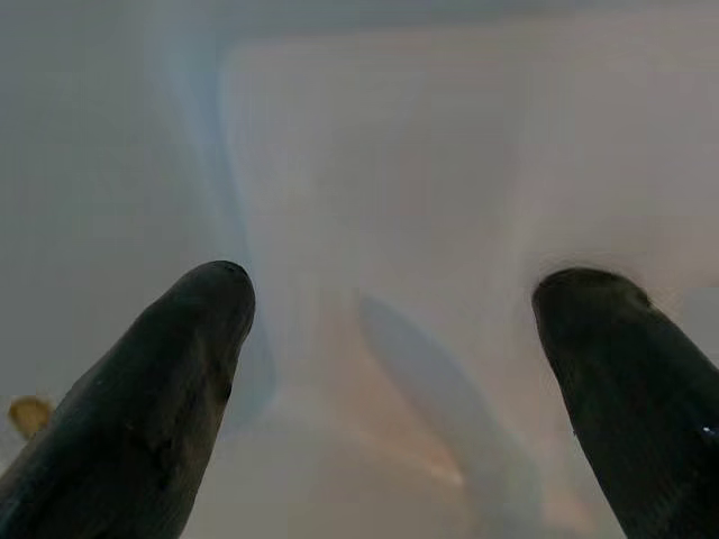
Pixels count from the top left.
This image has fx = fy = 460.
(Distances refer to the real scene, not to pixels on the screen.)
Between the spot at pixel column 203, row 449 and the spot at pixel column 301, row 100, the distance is 0.082 metres.
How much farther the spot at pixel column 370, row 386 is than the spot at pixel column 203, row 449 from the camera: 0.080 metres.
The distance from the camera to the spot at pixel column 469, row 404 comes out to 0.131 metres.
